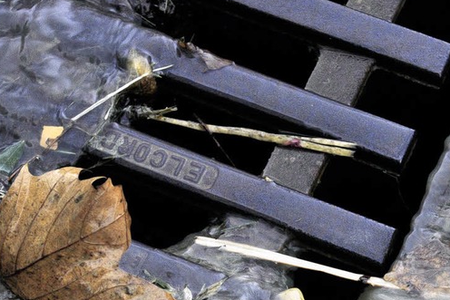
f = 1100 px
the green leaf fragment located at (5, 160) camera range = 54.5cm
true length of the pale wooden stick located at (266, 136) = 10.3cm
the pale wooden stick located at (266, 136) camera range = 54.9cm
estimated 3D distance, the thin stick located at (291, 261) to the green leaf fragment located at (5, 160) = 14.9cm
